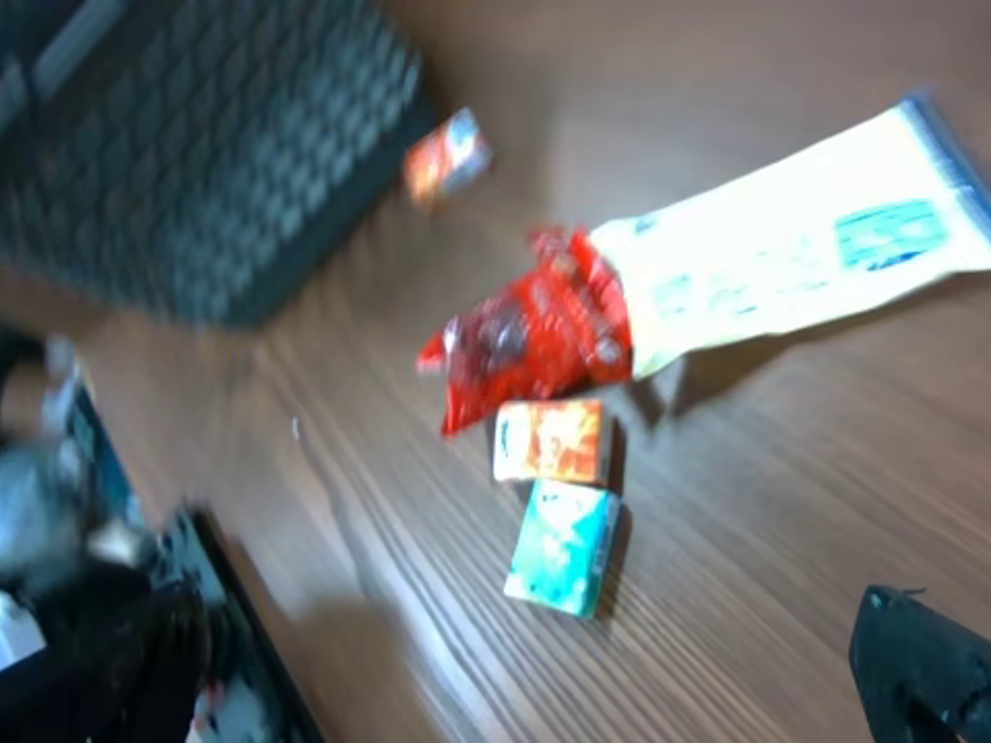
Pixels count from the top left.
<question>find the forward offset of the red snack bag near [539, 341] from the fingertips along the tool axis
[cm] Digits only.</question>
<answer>34.9</answer>
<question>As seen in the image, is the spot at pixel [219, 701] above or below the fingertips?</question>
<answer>below</answer>
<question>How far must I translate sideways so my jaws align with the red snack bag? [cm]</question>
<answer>0.4 right</answer>
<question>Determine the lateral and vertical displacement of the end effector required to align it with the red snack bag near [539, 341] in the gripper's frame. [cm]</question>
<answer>0.4 right / 9.9 down</answer>
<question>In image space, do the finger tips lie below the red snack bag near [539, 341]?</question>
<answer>yes</answer>
